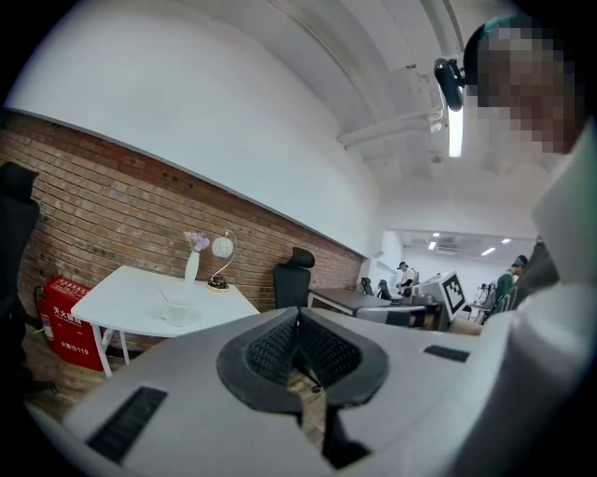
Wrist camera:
Operator: How far is it from the container @ (x=175, y=310) over to the surface at (x=411, y=252)? No need to be exact.
Robot: Best guess: 22 ft.
Operator: Quick one: depth of the surface at (x=274, y=123)? No need to be exact.
Robot: About 3 ft from the camera.
